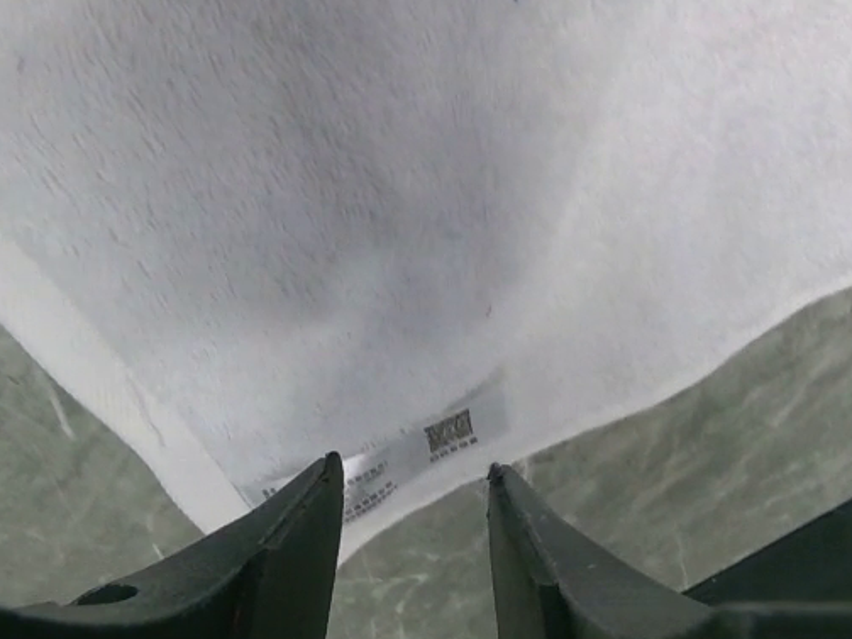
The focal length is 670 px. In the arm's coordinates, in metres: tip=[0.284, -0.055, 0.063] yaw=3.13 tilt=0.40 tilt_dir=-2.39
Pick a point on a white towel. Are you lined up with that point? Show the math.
White towel: pixel (415, 231)
Spot straight below the gripper: (366, 349)
Offset right in the image ≈ 0.015 m
Offset up in the image ≈ 0.035 m
Image right, in the arm's axes = (cos(yaw), sin(yaw)) = (cos(3.13), sin(3.13)) = (-1.000, 0.012)
Image up, in the arm's axes = (-sin(yaw), cos(yaw)) = (-0.012, -1.000)
Move = offset right · image right + offset up · image up = 0.015 · (-1.000, 0.012) + 0.035 · (-0.012, -1.000) = (-0.015, -0.035) m
Target = tip + move = (0.284, -0.055) + (-0.015, -0.035) = (0.269, -0.090) m
Length of the move = √((-0.015)² + (-0.035)²) = 0.038 m
Lined up (within 0.02 m)? 0.038 ≥ 0.02, so no
